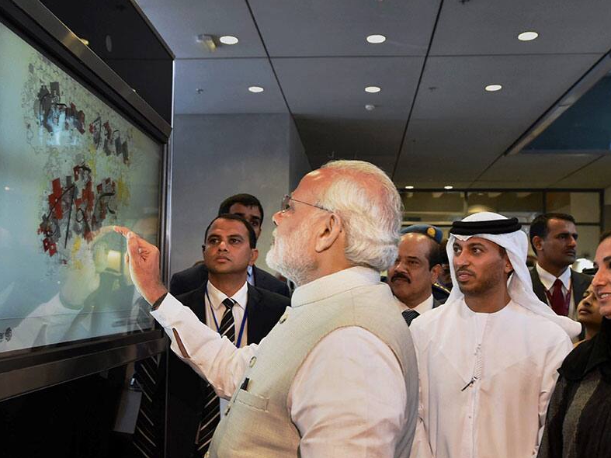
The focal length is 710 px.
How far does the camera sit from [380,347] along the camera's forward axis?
1.50 meters

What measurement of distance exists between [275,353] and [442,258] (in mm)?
3250

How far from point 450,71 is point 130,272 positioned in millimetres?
5173

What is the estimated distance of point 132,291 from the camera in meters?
2.44

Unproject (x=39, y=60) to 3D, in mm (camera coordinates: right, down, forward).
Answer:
(-608, -387, 1636)

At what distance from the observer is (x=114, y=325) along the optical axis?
2235mm

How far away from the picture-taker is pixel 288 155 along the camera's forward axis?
828cm

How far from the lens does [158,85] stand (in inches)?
103

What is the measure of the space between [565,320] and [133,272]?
199cm

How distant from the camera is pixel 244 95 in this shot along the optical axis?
764 cm

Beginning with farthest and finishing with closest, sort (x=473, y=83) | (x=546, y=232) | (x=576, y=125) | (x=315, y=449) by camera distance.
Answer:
1. (x=576, y=125)
2. (x=473, y=83)
3. (x=546, y=232)
4. (x=315, y=449)

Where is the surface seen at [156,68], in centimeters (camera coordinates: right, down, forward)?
(-54, -59, 260)

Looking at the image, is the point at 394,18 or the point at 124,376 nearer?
the point at 124,376

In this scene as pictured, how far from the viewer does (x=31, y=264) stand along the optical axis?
1628 millimetres

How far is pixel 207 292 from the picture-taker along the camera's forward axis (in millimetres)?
3241

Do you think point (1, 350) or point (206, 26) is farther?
point (206, 26)

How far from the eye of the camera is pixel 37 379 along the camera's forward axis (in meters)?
1.60

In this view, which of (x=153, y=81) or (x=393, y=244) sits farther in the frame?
(x=153, y=81)

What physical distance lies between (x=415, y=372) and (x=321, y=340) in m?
0.28

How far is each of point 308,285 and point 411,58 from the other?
5.09m

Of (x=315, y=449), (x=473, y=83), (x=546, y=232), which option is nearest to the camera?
(x=315, y=449)

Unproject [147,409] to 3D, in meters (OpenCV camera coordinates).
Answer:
(-0.55, 0.62, 2.46)

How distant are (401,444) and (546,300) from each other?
3.45 m
